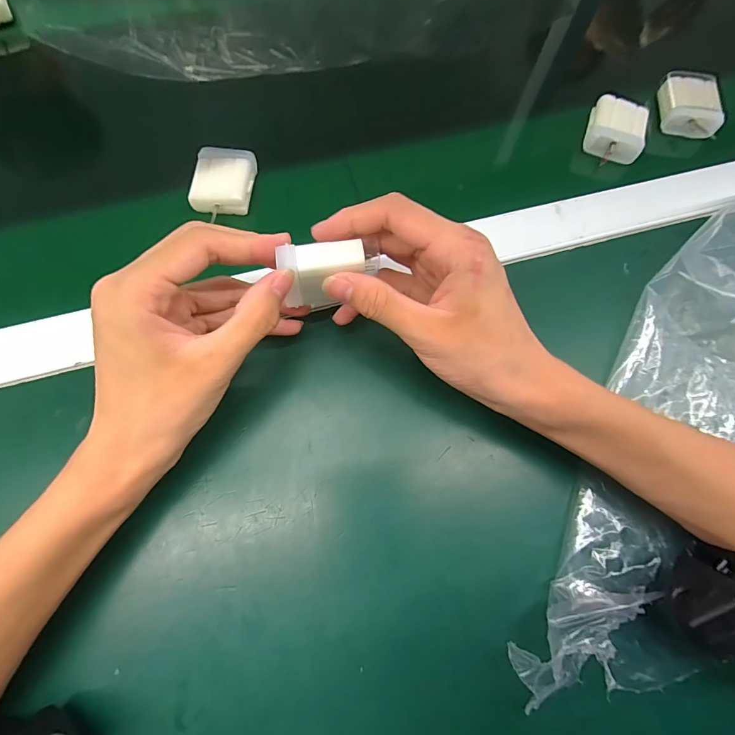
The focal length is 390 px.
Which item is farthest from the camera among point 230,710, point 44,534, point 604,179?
point 604,179

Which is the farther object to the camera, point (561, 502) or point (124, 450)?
point (561, 502)

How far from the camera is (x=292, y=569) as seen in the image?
0.219 m

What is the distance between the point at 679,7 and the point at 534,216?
0.906 m

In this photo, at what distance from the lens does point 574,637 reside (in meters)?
0.190

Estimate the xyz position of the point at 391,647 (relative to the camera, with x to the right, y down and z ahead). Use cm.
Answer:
(1.3, 15.3, 20.9)

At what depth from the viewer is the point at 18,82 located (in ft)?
2.249

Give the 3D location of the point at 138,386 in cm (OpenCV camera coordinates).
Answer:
(-10.5, 0.9, 17.5)

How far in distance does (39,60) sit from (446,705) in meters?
1.085

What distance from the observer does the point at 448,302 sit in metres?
0.204

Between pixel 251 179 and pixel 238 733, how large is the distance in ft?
1.138

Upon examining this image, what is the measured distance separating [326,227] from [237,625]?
0.730ft

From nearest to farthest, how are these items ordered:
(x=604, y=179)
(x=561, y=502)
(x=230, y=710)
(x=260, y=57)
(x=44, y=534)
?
(x=44, y=534) < (x=230, y=710) < (x=561, y=502) < (x=604, y=179) < (x=260, y=57)

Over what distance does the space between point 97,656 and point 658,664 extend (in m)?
0.301

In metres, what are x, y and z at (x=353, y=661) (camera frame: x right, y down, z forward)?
(-0.008, 0.158, 0.205)

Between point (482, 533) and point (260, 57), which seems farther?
point (260, 57)

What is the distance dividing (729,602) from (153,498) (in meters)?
0.289

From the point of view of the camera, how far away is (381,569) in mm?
223

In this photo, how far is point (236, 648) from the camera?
20.5cm

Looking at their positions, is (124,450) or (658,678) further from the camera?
(658,678)

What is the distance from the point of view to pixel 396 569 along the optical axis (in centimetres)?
22.4

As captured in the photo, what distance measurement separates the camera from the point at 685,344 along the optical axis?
0.905 ft

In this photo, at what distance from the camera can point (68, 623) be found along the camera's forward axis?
20.0 cm
